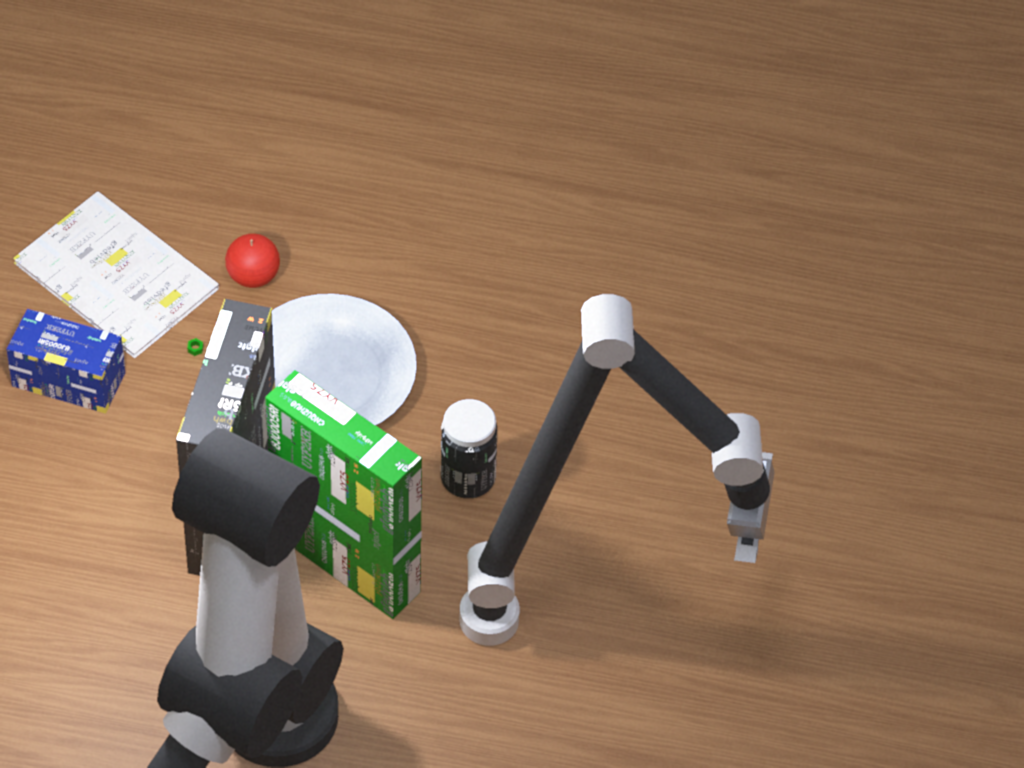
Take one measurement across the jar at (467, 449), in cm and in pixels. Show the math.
True span ≈ 6.7 cm
Opposite edges: (441, 449), (496, 449)
Apparent span = 496 - 441 = 55 px
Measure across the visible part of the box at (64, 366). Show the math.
True span ≈ 10.1 cm
Opposite edges: (55, 398), (77, 323)
Apparent span = √((77 - 55)² + (398 - 323)²) = 78 px
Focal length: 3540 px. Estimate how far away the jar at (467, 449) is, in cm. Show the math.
Depth = focal length · true span / apparent span = 3540 · 6.7 / 55 = 431.2 cm
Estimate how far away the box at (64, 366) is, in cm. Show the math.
Depth = focal length · true span / apparent span = 3540 · 10.1 / 78 = 458.4 cm
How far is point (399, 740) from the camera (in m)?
4.21
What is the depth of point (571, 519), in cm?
440.1
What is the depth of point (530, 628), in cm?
430.7
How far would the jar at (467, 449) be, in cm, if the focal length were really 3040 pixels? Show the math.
Depth = focal length · true span / apparent span = 3040 · 6.7 / 55 = 370.3 cm
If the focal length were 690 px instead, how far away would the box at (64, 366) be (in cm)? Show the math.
Depth = focal length · true span / apparent span = 690 · 10.1 / 78 = 89.3 cm
